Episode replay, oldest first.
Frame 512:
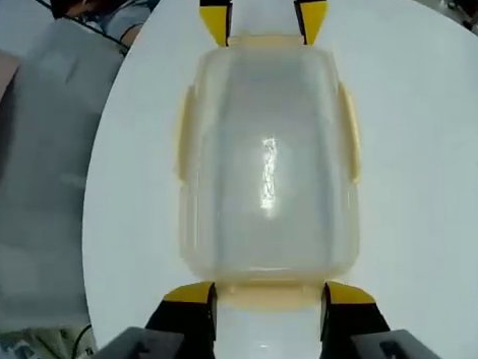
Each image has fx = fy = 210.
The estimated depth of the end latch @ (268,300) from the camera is 11.1 centimetres.
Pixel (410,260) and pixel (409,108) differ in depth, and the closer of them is pixel (410,260).
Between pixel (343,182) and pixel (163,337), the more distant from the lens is pixel (343,182).
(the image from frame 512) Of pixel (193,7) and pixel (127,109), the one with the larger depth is pixel (193,7).
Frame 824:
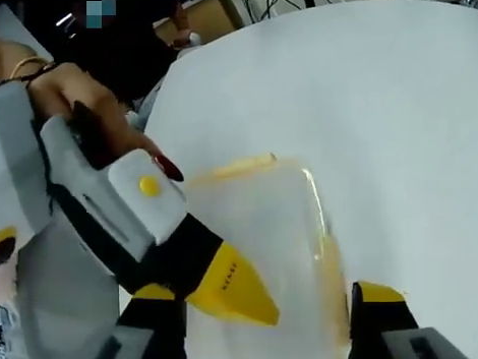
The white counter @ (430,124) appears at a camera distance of 15.7 centimetres.
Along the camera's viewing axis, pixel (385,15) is 26.2 centimetres out.
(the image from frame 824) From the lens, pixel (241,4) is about 161.8 centimetres away.
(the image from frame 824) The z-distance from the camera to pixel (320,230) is 17.3 centimetres.
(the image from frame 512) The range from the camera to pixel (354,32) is 23.9 centimetres.
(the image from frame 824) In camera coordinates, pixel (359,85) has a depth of 21.9 centimetres.
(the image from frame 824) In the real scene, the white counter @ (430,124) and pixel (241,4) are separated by 224.5 centimetres, point to point.
